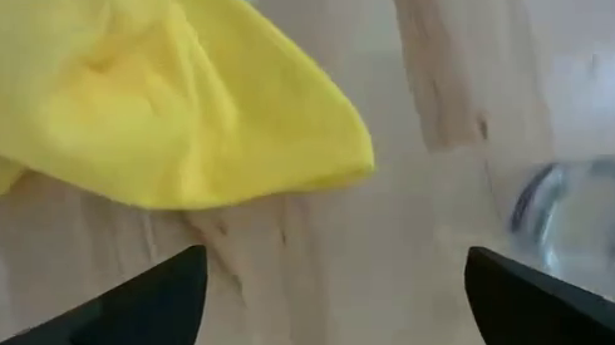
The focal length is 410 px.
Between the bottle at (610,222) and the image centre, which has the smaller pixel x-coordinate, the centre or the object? the centre
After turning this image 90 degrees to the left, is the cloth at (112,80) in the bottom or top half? bottom
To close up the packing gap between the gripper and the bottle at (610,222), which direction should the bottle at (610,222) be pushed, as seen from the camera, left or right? left
